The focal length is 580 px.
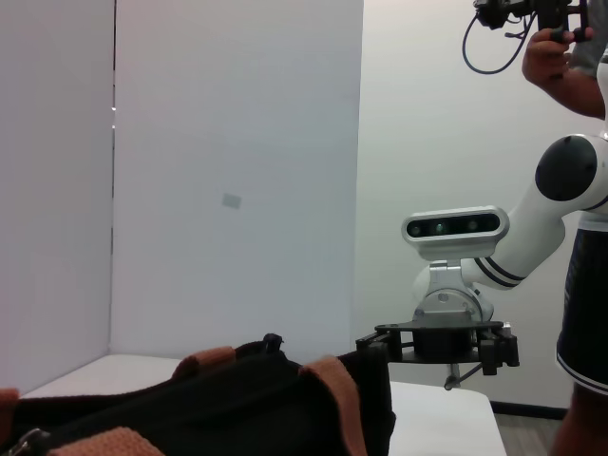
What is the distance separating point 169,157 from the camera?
886 millimetres

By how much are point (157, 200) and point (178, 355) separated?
0.245 meters

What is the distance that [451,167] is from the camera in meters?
2.069

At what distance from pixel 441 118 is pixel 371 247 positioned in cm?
52.4

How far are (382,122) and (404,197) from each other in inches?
11.16

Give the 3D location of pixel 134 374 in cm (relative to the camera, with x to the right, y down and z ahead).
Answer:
(-23.2, 20.5, 82.6)

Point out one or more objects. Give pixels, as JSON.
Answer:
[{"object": "person", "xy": [583, 285]}]

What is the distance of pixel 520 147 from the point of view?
2026mm

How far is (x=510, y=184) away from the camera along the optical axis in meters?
2.041

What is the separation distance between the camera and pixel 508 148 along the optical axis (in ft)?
6.667

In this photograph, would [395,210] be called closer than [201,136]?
No

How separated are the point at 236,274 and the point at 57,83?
365mm

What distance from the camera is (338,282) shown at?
88.3 cm

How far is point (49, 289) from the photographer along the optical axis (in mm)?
786

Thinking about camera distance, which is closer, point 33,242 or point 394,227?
point 33,242

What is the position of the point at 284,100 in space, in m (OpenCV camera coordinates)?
(-0.020, -0.195, 0.864)

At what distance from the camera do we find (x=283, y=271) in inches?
34.99

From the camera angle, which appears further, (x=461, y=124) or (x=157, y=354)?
(x=461, y=124)
